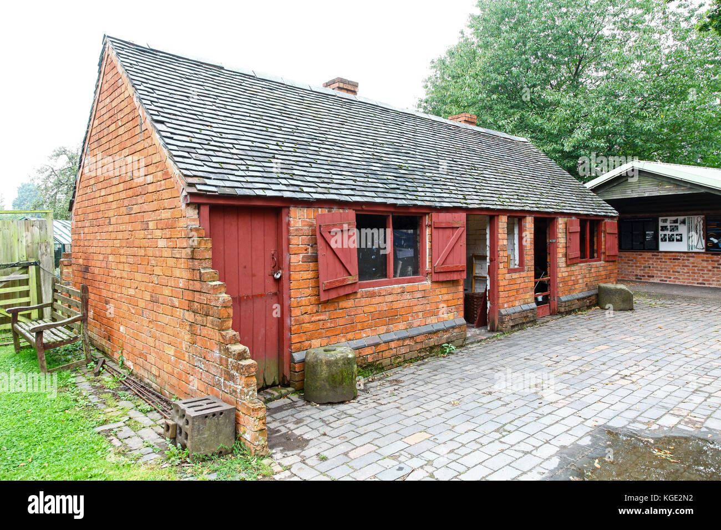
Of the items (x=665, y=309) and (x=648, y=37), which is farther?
(x=648, y=37)

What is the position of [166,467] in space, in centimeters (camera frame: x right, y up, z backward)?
(-174, -181, -391)

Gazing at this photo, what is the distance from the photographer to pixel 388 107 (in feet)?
37.0

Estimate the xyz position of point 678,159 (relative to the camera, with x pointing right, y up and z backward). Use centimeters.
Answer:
(1515, 501, -2088)

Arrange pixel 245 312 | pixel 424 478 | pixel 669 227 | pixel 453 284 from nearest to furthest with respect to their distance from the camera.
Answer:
pixel 424 478 → pixel 245 312 → pixel 453 284 → pixel 669 227

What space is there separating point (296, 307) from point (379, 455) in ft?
8.02

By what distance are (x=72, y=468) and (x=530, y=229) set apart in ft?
31.8

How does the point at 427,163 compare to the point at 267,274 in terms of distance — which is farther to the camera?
the point at 427,163

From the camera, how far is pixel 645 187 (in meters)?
13.8

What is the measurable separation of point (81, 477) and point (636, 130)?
68.2 feet

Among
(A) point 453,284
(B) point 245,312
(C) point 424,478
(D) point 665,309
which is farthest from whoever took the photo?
(D) point 665,309

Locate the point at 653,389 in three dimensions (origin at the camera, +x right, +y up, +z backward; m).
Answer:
(3.91, -1.66, -5.85)

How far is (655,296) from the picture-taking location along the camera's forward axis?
1368 centimetres

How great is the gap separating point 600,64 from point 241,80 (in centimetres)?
1972

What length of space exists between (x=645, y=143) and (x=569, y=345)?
15658 millimetres

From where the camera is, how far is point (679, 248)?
15406 millimetres

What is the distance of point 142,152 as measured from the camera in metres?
5.96

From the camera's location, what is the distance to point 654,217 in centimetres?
1609

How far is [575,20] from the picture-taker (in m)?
20.2

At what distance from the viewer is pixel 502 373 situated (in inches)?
266

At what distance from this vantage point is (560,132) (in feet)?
61.5

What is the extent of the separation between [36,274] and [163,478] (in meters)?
7.97

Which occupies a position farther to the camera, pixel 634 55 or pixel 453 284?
pixel 634 55
